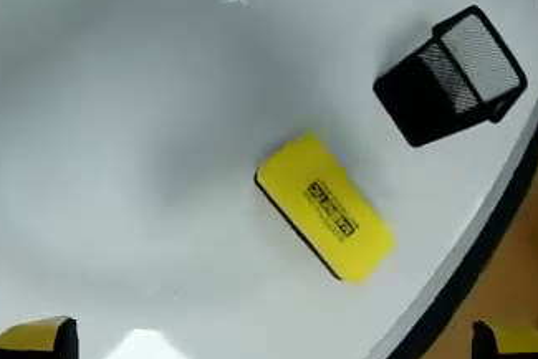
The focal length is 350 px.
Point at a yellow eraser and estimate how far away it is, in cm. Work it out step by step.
Pixel: (305, 182)
Endpoints: (279, 151), (374, 265)
Size in pixels = √((374 − 279)² + (265 − 151)²) = 148 px
Physical size ≈ 10.6 cm
Distance = focal length × physical size / size in pixels = 350 × 10.6 / 148 = 25.1 cm
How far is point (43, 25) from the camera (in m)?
0.23
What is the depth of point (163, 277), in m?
0.23
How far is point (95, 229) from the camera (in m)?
0.22
